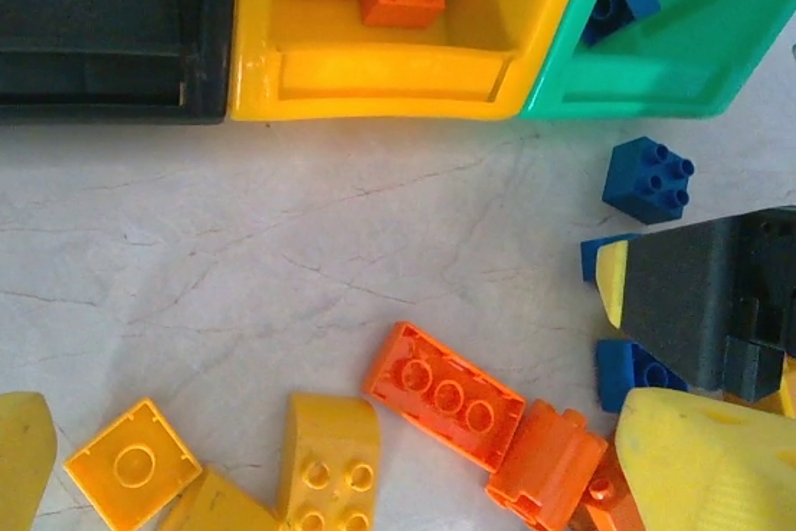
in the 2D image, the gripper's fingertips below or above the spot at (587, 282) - below
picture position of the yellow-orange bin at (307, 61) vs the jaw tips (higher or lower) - higher
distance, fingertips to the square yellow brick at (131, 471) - 0.122 m
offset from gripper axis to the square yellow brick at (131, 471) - 0.065 m to the left and 0.085 m down
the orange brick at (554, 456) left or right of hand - right
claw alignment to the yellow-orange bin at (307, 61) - 0.008 m to the left and 0.033 m up
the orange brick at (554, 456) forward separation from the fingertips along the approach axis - 0.083 m
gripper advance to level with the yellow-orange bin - 0.127 m
